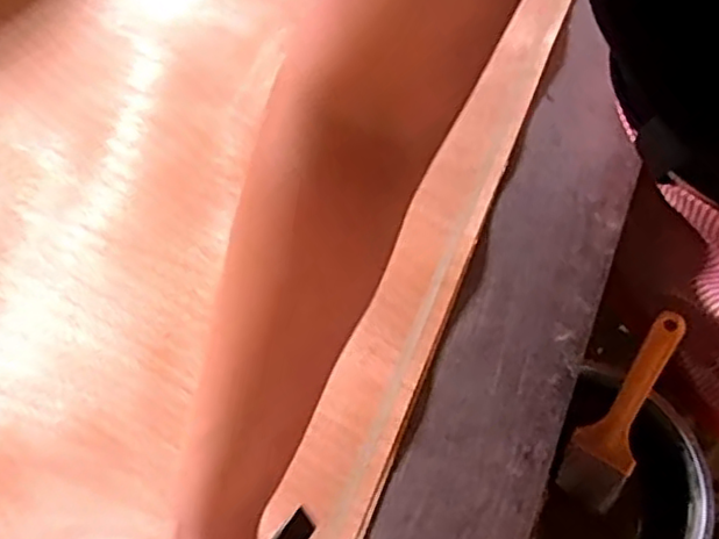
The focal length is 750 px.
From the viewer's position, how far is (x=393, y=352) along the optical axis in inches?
19.75

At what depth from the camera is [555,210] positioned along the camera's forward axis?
558 mm

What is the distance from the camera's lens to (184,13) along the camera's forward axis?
2.135 feet

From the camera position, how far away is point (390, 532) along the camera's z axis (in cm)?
44.9

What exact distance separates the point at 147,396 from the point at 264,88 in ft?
0.86

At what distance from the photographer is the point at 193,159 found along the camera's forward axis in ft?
1.87

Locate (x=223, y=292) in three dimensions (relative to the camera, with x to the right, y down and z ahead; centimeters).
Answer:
(-5.6, 0.9, 31.1)

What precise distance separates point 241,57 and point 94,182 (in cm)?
16.0

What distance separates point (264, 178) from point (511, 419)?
0.867ft

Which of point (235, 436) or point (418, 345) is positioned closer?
point (235, 436)

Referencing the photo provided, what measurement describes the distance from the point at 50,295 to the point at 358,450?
233mm

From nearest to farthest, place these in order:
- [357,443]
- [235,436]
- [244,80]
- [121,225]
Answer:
[235,436], [357,443], [121,225], [244,80]

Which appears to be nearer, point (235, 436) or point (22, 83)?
point (235, 436)

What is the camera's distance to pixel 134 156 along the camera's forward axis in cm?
57.3

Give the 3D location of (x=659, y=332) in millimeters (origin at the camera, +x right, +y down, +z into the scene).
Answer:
(236, 50, 580)

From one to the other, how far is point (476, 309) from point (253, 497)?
223 millimetres

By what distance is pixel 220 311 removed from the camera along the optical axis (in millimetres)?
312

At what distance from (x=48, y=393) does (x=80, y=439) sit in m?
0.04

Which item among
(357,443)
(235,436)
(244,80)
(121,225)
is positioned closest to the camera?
(235,436)

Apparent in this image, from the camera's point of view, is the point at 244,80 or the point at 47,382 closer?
the point at 47,382

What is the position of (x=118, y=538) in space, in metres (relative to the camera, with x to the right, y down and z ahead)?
(-0.138, 0.154, 0.435)

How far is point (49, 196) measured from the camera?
55.4cm

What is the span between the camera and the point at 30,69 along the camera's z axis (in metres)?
0.61
